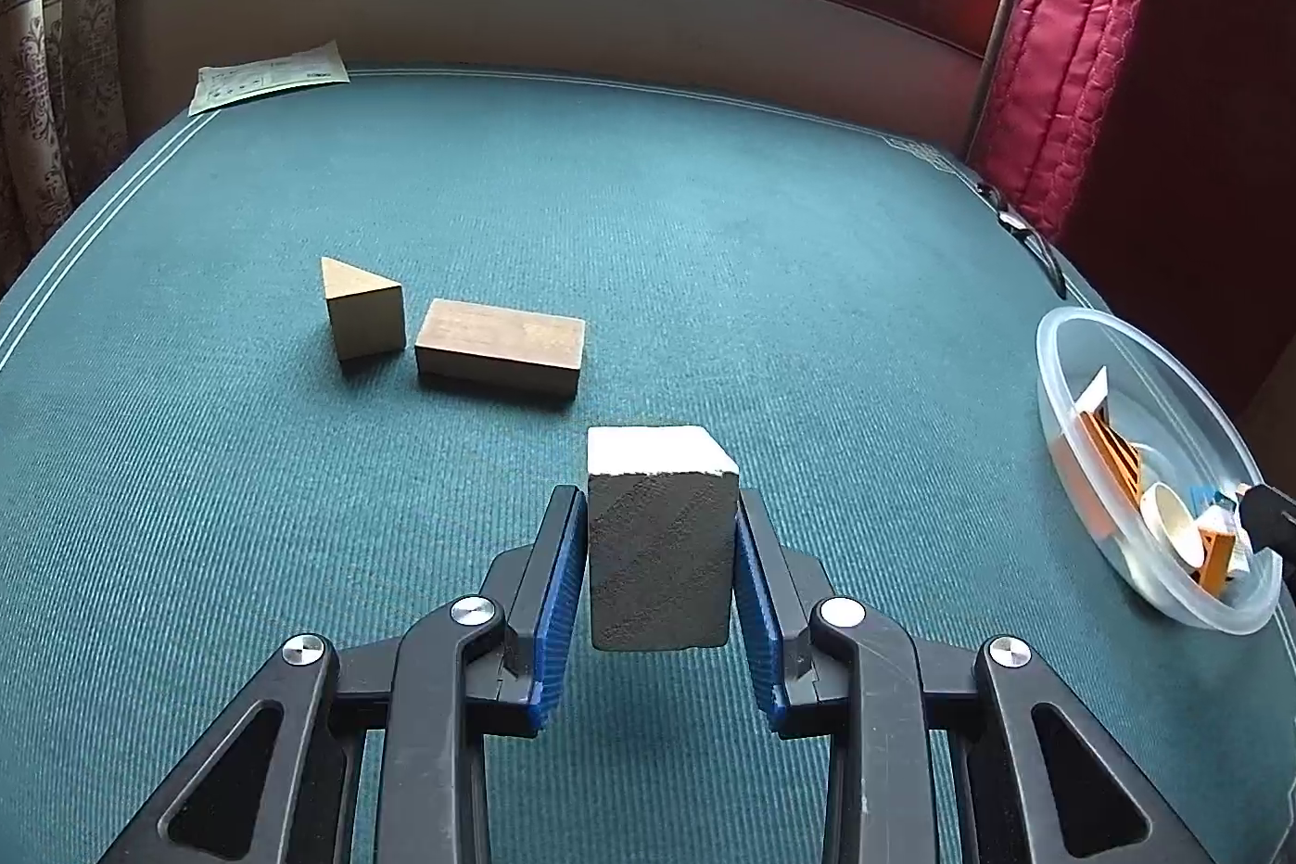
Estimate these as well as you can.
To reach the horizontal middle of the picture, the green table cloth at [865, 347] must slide left.
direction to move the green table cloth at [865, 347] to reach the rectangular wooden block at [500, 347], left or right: left
